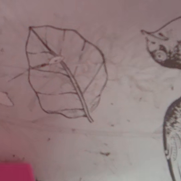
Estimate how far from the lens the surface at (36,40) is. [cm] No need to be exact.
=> 9
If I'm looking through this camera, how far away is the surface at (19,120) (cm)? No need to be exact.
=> 9
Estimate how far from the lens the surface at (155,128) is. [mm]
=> 136
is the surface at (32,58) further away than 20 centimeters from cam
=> nope
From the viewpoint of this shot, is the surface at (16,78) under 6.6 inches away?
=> yep
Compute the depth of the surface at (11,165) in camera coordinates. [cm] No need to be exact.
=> 9
